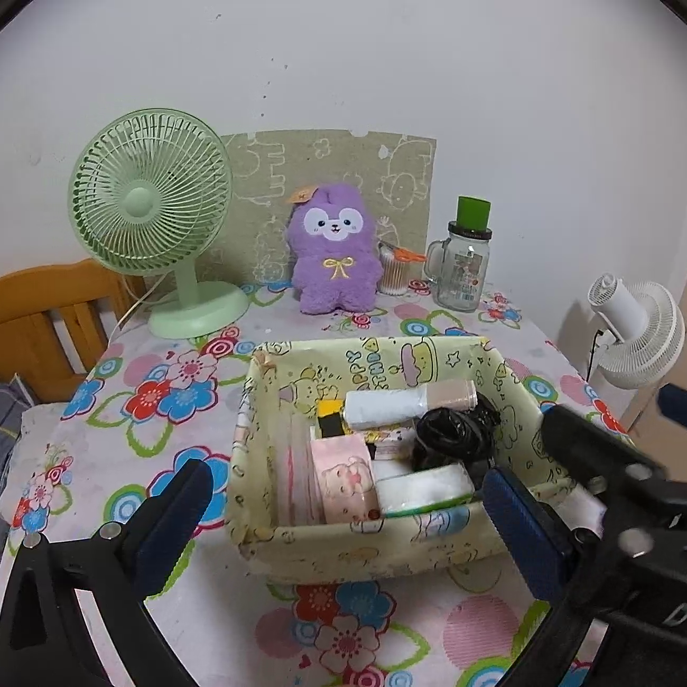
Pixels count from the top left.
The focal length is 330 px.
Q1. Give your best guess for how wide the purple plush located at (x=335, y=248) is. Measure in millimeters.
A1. around 136 mm

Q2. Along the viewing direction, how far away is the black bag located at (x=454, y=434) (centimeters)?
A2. around 16.5 cm

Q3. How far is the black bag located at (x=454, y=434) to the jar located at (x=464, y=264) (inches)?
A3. around 15.1 in

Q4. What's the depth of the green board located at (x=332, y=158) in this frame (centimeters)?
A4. around 47.0 cm

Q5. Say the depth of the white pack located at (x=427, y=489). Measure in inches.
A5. around 6.6 in

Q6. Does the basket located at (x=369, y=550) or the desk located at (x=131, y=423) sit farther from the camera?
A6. the desk

